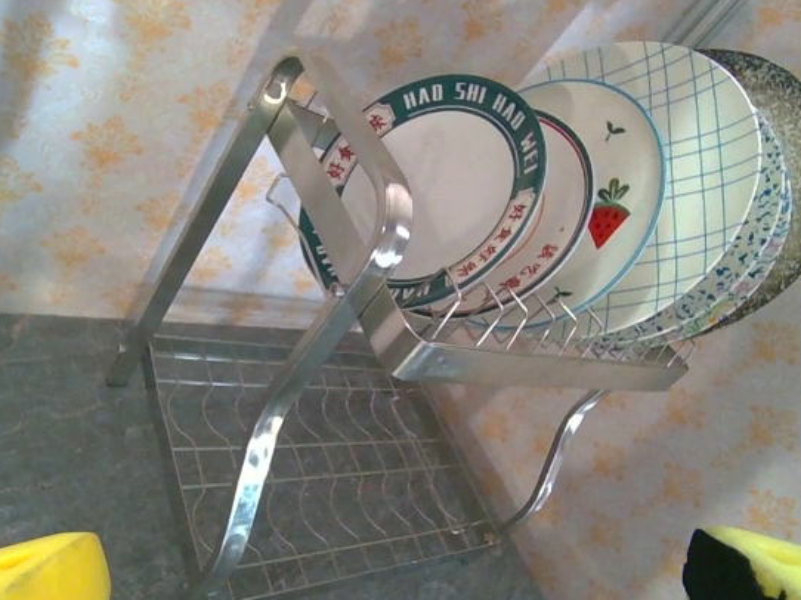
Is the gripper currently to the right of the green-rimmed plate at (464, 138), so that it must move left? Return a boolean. False
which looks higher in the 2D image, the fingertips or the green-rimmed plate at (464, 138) The green-rimmed plate at (464, 138).
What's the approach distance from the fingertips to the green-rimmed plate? 34.4 cm.
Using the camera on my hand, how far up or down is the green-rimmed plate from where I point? Up by 2.6 cm.
